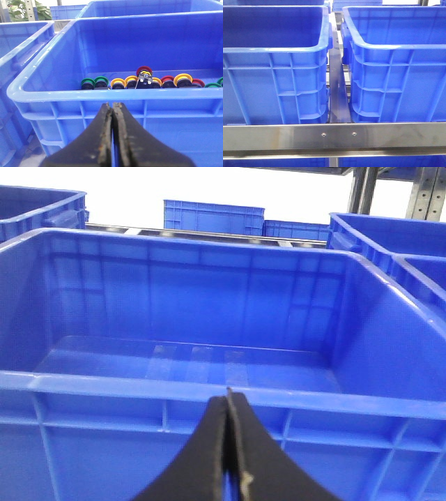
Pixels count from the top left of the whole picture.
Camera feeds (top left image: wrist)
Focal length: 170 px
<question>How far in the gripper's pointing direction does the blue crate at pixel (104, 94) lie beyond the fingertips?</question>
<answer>Estimated 2.2in.</answer>
